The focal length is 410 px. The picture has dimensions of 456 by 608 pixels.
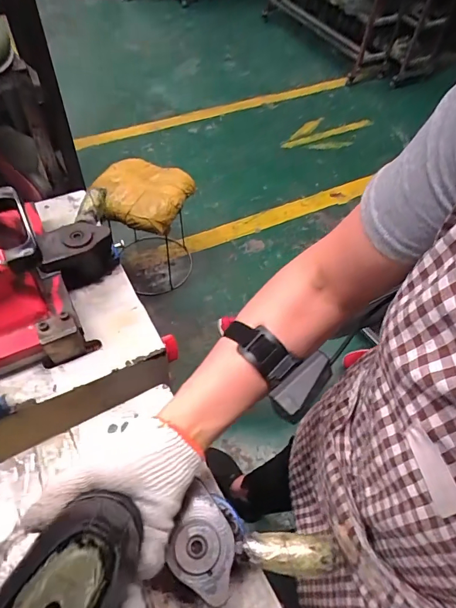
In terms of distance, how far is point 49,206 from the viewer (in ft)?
2.49

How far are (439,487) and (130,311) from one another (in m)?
0.47

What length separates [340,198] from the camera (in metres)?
2.43

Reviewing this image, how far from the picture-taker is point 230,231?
7.107 feet

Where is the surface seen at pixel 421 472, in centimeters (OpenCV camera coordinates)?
(14.0, 12.2, 29.6)

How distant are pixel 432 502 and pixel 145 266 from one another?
1.77m

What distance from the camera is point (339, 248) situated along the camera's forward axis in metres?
0.41

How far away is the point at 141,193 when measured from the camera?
4.949ft

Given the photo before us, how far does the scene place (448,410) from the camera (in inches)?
10.51

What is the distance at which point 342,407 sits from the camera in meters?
0.49

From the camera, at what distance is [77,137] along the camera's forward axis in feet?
8.05

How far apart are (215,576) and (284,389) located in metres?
0.18

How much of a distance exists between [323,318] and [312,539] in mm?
212

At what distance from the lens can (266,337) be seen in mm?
397

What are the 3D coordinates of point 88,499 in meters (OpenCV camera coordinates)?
(-0.108, 0.151, 0.315)

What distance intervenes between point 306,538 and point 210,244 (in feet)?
5.82

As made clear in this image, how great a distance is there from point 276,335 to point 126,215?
3.922 feet

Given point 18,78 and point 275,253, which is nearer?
point 18,78

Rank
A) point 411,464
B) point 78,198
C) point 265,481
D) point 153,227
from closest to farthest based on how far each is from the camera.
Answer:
point 411,464 → point 78,198 → point 265,481 → point 153,227

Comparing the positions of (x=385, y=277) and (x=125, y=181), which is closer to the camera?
(x=385, y=277)

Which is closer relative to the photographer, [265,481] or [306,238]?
[265,481]

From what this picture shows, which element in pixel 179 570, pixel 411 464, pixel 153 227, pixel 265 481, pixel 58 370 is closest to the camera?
pixel 411 464

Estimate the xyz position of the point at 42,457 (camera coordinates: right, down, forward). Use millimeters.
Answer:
(-224, 185, 493)
